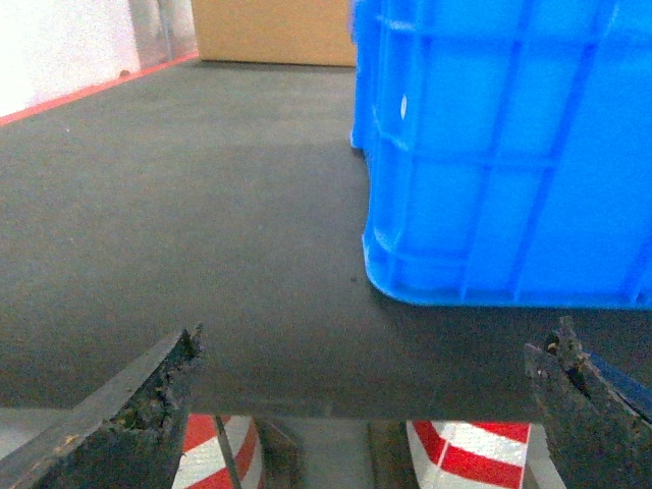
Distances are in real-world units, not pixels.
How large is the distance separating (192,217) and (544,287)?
0.253 meters

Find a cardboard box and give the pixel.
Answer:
(271,31)

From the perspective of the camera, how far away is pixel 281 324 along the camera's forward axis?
0.232 m

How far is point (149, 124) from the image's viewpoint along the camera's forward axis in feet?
1.884

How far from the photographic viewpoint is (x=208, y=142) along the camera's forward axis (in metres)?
0.506

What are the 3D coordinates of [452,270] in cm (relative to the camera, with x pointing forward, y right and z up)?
(23.1, 6.6, -0.9)

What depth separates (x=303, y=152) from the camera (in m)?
0.461

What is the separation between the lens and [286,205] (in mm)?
346

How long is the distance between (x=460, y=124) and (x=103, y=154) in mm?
425

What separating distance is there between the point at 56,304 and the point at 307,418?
169 millimetres

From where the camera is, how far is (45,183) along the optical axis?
1.316ft

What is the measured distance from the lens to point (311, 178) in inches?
15.59

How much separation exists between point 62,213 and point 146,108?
0.369m

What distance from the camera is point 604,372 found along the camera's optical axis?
0.268 ft

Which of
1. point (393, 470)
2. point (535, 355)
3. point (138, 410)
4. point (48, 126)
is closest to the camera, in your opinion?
point (138, 410)

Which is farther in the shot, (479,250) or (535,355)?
(479,250)

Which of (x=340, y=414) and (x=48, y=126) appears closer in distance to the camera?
(x=340, y=414)

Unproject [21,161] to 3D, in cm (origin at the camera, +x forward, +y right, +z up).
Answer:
(44.2, -33.7, 10.1)
